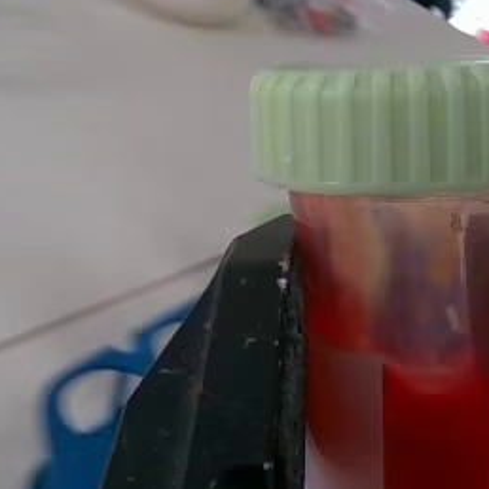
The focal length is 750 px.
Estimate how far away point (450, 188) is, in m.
0.07
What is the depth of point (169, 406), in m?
0.06
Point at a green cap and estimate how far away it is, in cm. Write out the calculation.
Position in the image: (457, 126)
Endpoints: (399, 69), (405, 194)
Size in the image = √((405 - 399)² + (194 - 69)²) = 125 px
True size ≈ 1.3 cm
Depth = focal length × true size / size in the image = 750 × 1.3 / 125 = 7.8 cm
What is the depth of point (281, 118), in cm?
7.9
